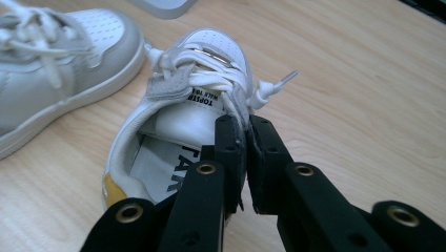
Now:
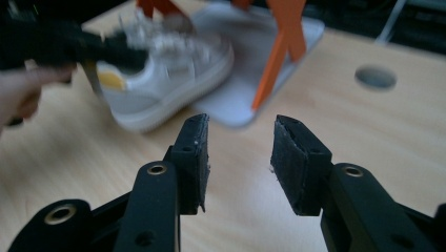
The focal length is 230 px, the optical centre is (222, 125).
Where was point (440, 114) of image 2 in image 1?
[348, 22]
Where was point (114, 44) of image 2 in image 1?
moved
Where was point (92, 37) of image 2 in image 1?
moved
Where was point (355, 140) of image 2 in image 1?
[280, 34]
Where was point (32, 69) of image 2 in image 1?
out of view
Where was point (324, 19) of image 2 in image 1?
out of view
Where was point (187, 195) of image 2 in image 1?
on the gripper
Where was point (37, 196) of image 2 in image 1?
out of view
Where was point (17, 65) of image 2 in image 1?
out of view
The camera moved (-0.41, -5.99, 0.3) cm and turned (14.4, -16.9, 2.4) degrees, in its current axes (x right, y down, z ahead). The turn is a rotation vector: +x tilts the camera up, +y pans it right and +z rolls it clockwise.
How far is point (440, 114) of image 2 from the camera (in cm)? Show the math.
In image 1: (348, 22)
Lens distortion: small
With the camera's turn undone = (348, 22) rotated by (-14.4, 16.9, -2.4) degrees = (434, 63)
Shift in y = 63 - 114 = -51 px
Pixels from centre = 63 - 125 = -62 px
Depth = (focal length * move down - pixels from centre * move ahead) / shift = (230 * (-5.99) - (-62) * 0.3) / (-51) = (-1377.7 - (-18.6)) / (-51) = -1359.1 / (-51) = 26.6 cm
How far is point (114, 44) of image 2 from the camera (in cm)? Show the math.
In image 1: it moved, so can't triangulate
Depth ≈ 21.4 cm
